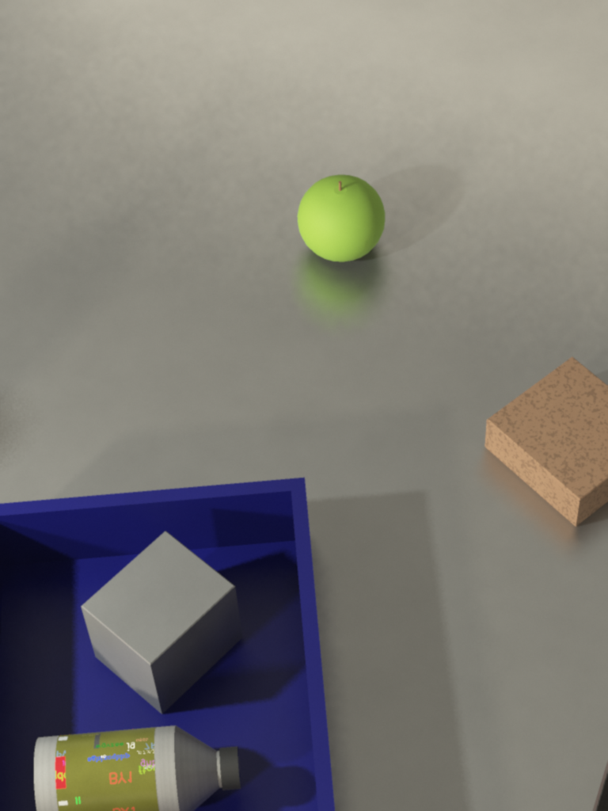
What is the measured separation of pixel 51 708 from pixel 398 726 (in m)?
0.264

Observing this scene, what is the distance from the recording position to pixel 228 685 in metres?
1.328

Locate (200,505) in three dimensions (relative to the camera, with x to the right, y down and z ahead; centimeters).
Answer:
(-8.1, 7.8, 135.3)

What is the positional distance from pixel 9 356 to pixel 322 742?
504 mm

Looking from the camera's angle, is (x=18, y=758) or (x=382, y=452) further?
(x=382, y=452)

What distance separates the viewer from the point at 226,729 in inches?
51.43

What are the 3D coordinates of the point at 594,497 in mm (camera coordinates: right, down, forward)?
(233, 74, 1391)

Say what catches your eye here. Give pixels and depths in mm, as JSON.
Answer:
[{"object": "bottle", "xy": [131, 771], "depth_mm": 1218}]

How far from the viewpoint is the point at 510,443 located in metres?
1.413

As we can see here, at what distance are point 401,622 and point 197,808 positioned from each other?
21.7 cm

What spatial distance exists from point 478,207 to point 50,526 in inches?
20.65

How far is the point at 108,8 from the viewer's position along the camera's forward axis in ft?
5.935

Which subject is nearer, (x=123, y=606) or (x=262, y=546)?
(x=123, y=606)

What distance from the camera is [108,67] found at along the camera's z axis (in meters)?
1.755

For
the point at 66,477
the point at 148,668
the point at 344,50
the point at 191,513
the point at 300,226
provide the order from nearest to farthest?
the point at 148,668 → the point at 191,513 → the point at 66,477 → the point at 300,226 → the point at 344,50

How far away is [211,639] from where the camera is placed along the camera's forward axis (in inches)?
51.57

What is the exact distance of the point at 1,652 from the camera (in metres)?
1.354

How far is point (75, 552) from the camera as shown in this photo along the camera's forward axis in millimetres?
1394
